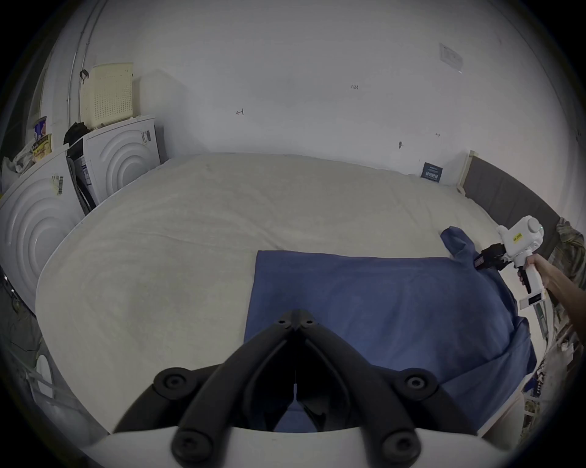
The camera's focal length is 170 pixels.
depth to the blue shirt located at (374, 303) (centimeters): 21.8
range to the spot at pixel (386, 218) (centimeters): 41.8
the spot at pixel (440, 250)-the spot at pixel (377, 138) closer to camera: spot at pixel (440, 250)
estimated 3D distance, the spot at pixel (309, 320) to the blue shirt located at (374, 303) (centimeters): 17.4
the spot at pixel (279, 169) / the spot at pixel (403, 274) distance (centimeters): 56.9
